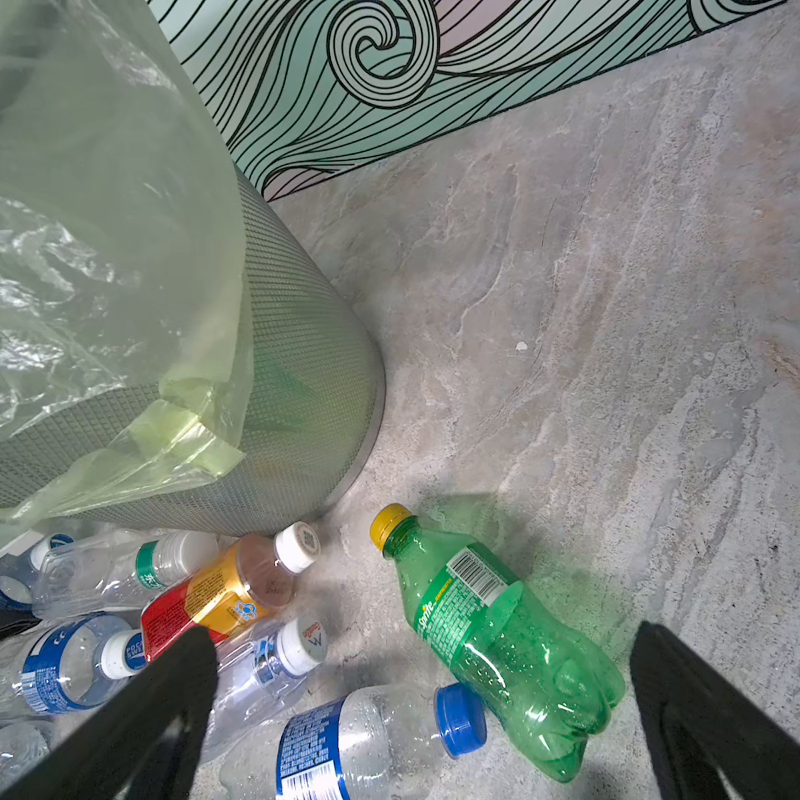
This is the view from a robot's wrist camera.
The separation between the fingertips and the green bottle measures 6 inches.
In the pointing direction, the distance still to close between the jaws and the bin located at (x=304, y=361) is 8 inches.
Taken left-right from the claw, the bin is located 3 inches to the left.
